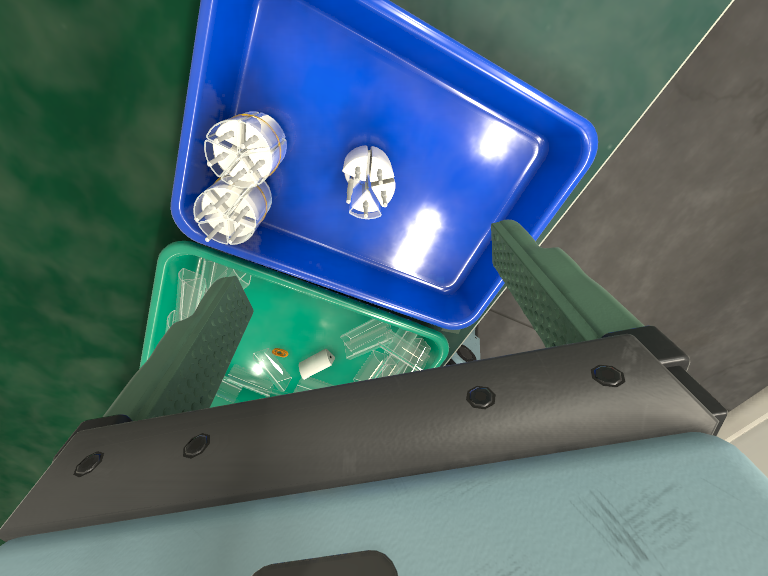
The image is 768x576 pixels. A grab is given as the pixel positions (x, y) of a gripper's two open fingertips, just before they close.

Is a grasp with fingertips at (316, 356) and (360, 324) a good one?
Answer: No

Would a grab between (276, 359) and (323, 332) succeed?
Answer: No

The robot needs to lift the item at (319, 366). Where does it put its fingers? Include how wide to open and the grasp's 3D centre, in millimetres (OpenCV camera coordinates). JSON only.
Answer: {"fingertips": [[297, 377], [337, 344]], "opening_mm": 74, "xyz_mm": [-81, 88, 419]}

